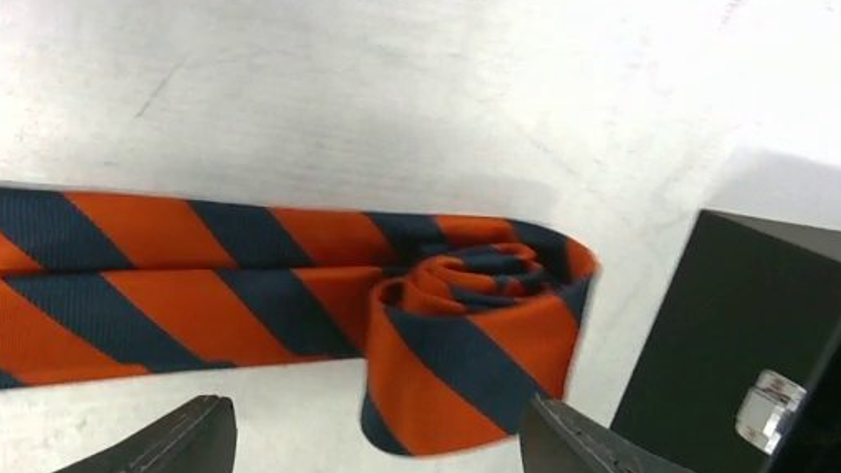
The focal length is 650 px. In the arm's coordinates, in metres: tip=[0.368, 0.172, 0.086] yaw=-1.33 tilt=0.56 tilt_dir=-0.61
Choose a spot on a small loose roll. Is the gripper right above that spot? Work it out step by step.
Small loose roll: at (473, 346)
Where the gripper would land: (270, 275)
Gap right in the image ~ 0.045 m
Gap up in the image ~ -0.010 m
Image right, in the arm's axes = (cos(yaw), sin(yaw)) = (cos(-1.33), sin(-1.33)) = (0.238, -0.971)
Image up, in the arm's axes = (-sin(yaw), cos(yaw)) = (0.971, 0.238)
Move = gap right * image right + gap up * image up = 0.045 * (0.238, -0.971) + (-0.010) * (0.971, 0.238) = (0.001, -0.046) m
Target = tip + move = (0.368, 0.172) + (0.001, -0.046) = (0.369, 0.126) m
Distance to move = sqrt(0.001**2 + (-0.046)**2) = 0.046 m
Lined up (within 0.02 m)? 0.046 >= 0.02, so no
